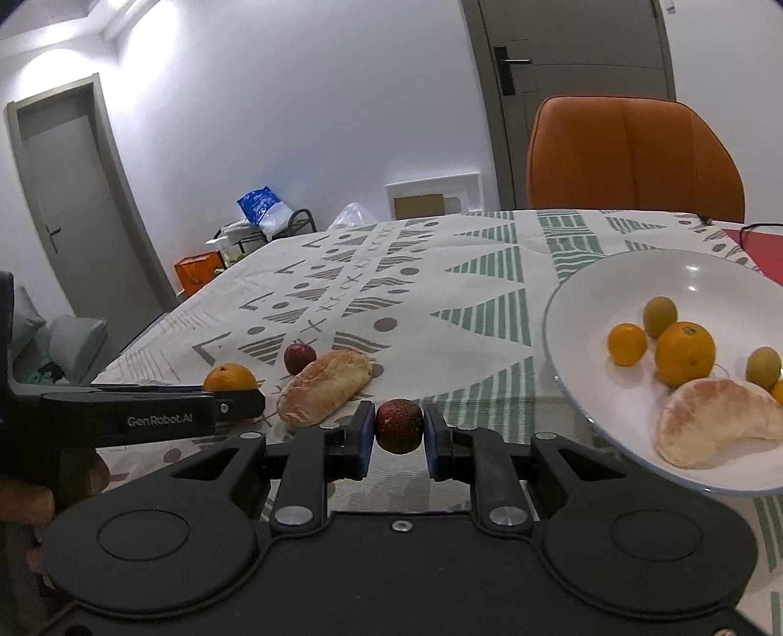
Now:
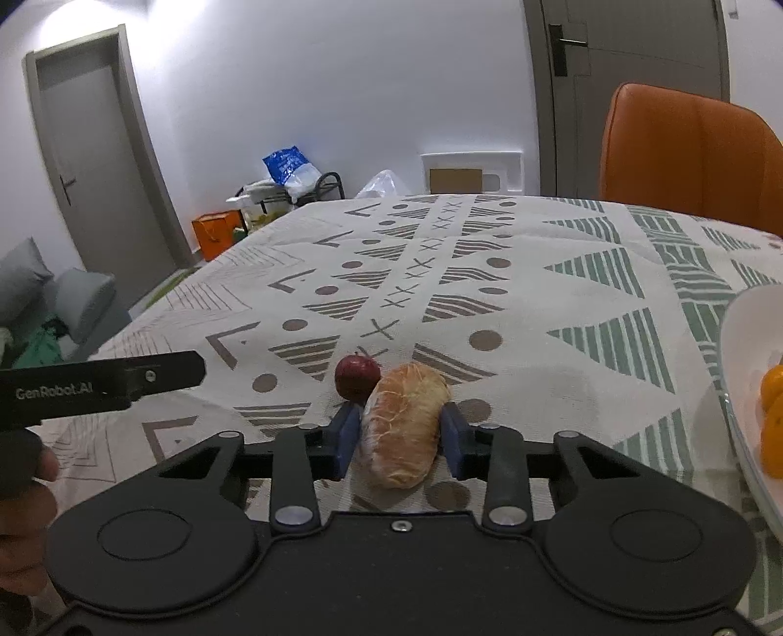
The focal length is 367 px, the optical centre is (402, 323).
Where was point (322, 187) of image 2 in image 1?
[295, 224]
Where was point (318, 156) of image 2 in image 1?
[290, 194]
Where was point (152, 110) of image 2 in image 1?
[130, 157]
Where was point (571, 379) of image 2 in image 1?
[444, 343]
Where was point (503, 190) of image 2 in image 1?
[460, 210]
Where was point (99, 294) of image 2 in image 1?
[91, 337]
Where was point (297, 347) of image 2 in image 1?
[256, 344]
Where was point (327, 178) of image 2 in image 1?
[298, 215]
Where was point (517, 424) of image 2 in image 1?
[398, 376]
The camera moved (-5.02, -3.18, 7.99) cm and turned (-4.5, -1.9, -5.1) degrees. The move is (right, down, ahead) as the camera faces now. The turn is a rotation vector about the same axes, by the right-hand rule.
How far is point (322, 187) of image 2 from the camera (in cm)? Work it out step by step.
Match in image 1: (295, 224)
Lens distortion: too large to triangulate
Depth: about 178.4 cm
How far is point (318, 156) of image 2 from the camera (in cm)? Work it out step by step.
Match in image 1: (290, 194)
Lens distortion: too large to triangulate
Depth: about 177.4 cm
